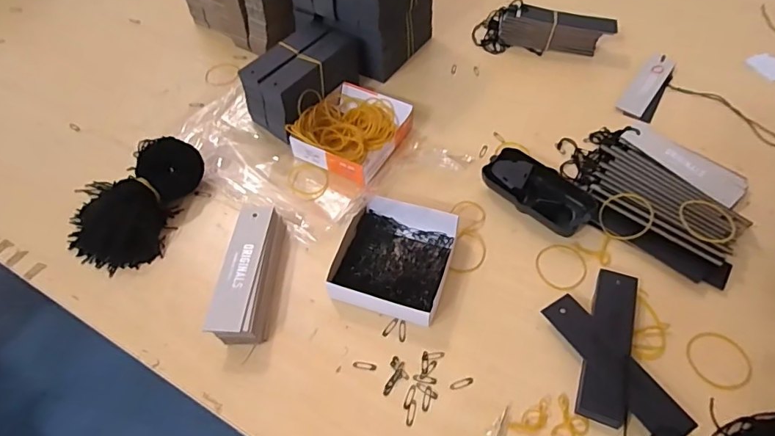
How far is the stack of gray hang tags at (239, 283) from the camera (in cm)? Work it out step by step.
Edges: (262, 207), (232, 344)
Actual size ≈ 12.8 cm
Size in pixels = √((262 - 232)² + (344 - 207)²) = 140 px
Focal length ≈ 470 px
Distance = focal length × actual size / size in pixels = 470 × 12.8 / 140 = 43.0 cm
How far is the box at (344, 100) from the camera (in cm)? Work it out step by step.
Edges: (289, 146), (412, 106)
Actual size ≈ 14.6 cm
Size in pixels = √((412 - 289)² + (146 - 106)²) = 129 px
Distance = focal length × actual size / size in pixels = 470 × 14.6 / 129 = 53.2 cm
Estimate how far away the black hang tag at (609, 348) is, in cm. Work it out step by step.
Edges: (624, 274), (599, 424)
Actual size ≈ 12.4 cm
Size in pixels = √((624 - 599)² + (424 - 274)²) = 152 px
Distance = focal length × actual size / size in pixels = 470 × 12.4 / 152 = 38.3 cm
